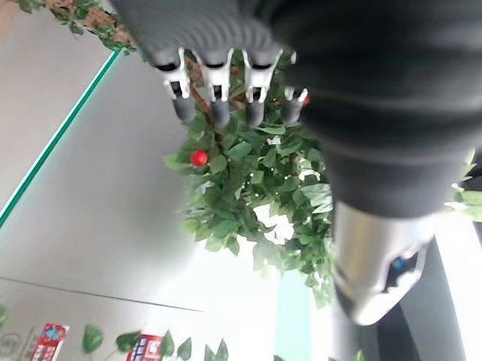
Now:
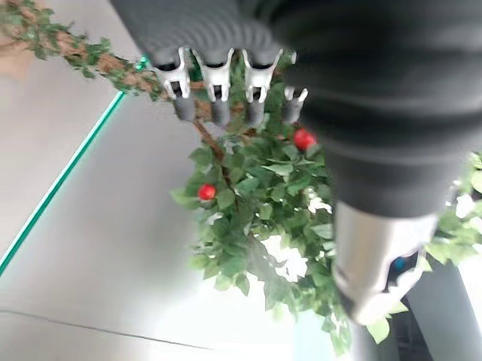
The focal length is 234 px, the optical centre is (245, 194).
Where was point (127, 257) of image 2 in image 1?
[120, 225]
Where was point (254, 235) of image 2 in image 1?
[245, 203]
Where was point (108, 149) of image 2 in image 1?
[98, 116]
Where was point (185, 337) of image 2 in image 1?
[177, 300]
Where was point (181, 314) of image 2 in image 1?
[174, 279]
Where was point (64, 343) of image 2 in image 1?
[59, 303]
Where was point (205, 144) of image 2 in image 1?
[198, 111]
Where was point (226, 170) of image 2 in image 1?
[219, 136]
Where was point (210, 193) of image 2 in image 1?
[202, 159]
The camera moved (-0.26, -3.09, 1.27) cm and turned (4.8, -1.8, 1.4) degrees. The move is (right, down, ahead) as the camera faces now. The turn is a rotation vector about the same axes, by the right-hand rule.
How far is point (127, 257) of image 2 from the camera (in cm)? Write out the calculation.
Match in image 1: (120, 225)
Lens distortion: small
With the camera's turn undone = (120, 225) rotated by (-4.8, 1.8, -1.4) degrees = (129, 248)
Parallax in y = 248 - 257 = -9 px, too small to triangulate
Estimated depth ≈ 82.2 cm
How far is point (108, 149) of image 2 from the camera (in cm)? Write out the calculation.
Match in image 1: (98, 116)
Lens distortion: small
With the camera's turn undone = (98, 116) rotated by (-4.8, 1.8, -1.4) degrees = (110, 142)
Parallax in y = 142 - 149 = -7 px, too small to triangulate
Estimated depth ≈ 101.0 cm
